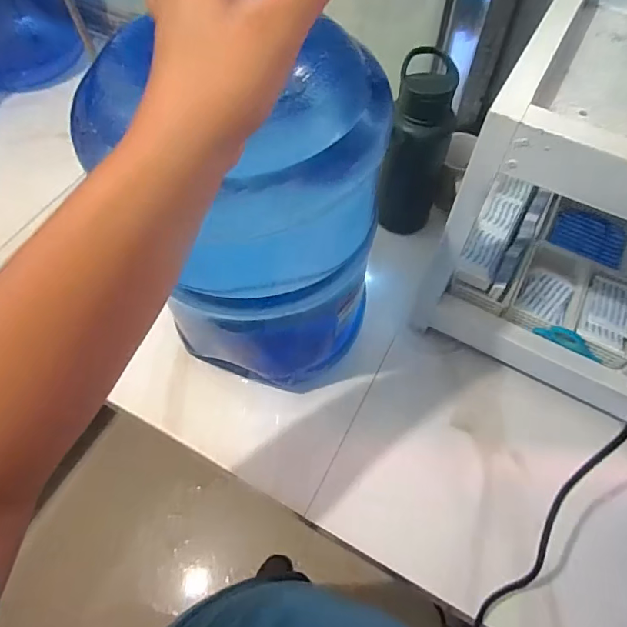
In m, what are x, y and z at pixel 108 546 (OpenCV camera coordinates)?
(-0.578, 0.659, 1.397)

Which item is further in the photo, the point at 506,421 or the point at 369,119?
the point at 506,421

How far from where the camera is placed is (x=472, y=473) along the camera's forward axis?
566mm

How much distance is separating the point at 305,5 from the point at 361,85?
0.159 meters

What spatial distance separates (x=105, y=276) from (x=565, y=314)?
1.814ft

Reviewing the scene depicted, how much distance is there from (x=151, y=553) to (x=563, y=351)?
4.315 ft

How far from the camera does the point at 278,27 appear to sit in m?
0.206

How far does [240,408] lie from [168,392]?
9.7 centimetres

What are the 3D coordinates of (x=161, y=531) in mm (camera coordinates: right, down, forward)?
(-440, 634, 1432)

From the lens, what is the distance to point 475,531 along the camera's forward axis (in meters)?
0.539

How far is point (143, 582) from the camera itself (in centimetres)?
138.9

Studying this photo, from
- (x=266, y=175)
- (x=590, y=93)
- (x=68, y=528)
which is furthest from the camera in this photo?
(x=68, y=528)

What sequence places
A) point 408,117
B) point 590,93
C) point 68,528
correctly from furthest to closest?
1. point 68,528
2. point 408,117
3. point 590,93

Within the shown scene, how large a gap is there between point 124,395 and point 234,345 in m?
0.203

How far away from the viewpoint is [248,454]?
594 mm

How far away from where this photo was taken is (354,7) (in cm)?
65.4

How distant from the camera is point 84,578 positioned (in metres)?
1.363

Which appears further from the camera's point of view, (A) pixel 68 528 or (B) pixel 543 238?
(A) pixel 68 528

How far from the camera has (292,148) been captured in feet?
1.046

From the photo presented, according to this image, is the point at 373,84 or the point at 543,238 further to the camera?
the point at 543,238

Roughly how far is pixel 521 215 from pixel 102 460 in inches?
52.27

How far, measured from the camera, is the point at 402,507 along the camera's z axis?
0.566m

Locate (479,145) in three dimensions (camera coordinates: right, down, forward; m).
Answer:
(0.139, -0.140, 0.382)
